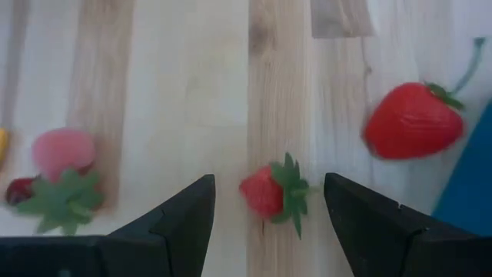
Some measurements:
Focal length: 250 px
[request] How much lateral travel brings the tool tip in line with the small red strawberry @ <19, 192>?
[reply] 15.3 cm left
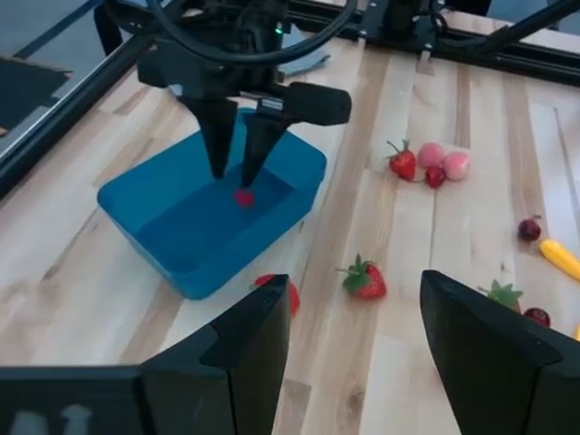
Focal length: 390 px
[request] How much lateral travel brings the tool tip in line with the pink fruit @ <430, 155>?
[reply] 12.4 cm right
